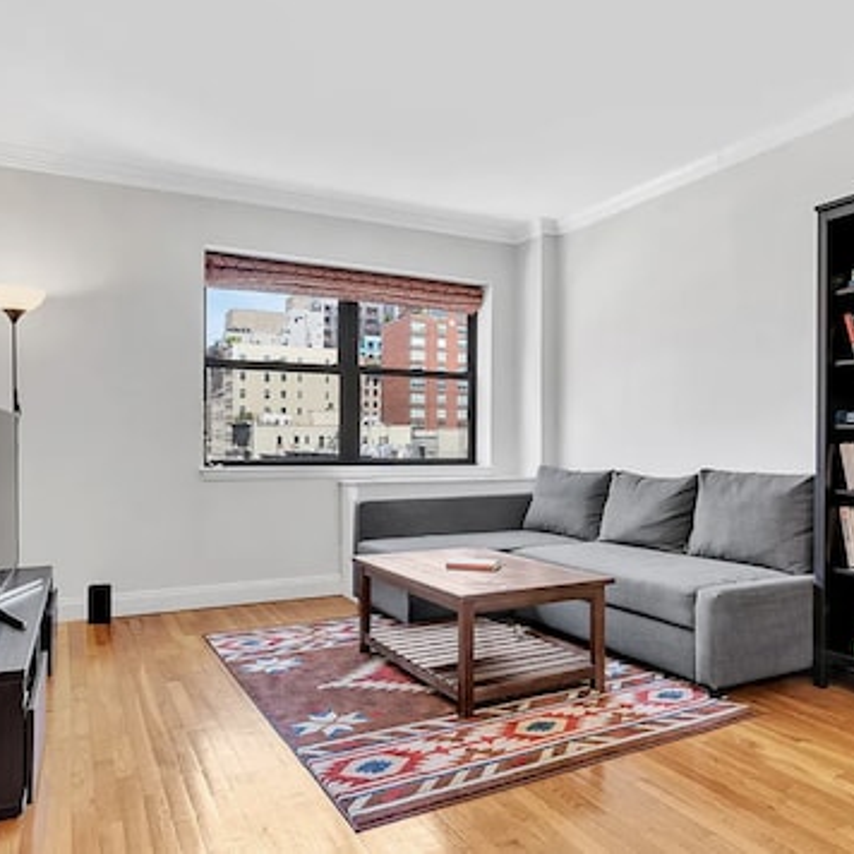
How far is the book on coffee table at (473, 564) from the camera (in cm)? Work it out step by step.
Opposite edges: (444, 563), (502, 565)
Real size ~ 22.9 cm
Size in pixels = sqrt((502 - 444)**2 + (565 - 563)**2) = 58 px
Focal length ~ 870 px
Depth = focal length * real size / size in pixels = 870 * 22.9 / 58 = 343.5 cm
